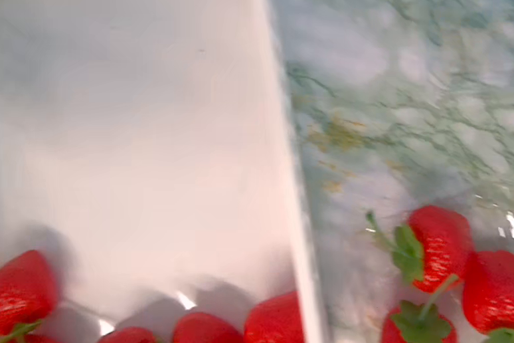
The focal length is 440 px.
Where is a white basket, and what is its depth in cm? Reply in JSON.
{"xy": [56, 101], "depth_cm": 27.3}
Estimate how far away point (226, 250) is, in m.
0.258
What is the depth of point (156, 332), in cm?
26.0
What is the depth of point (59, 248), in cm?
26.8
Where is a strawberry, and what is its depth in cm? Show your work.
Location: (16, 298)
Edges: (0, 267), (28, 323)
Apparent size = √((28 - 0)² + (323 - 267)²) = 63 px
True size ≈ 3.4 cm
Distance = focal length × true size / apparent size = 440 × 3.4 / 63 = 23.7 cm
